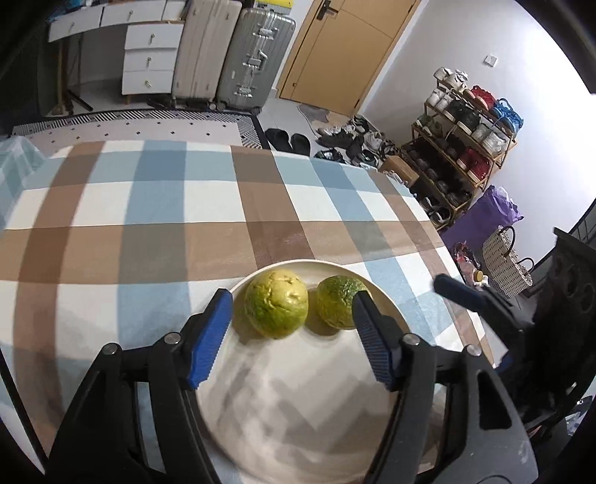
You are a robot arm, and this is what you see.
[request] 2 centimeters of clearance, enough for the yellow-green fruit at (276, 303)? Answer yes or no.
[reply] no
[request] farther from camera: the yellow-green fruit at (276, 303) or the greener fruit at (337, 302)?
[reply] the greener fruit
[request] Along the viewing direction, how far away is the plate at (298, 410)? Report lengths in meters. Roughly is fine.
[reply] About 0.15 meters from the camera.
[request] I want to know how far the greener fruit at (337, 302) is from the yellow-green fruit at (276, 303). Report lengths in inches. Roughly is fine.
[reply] I get 2 inches.
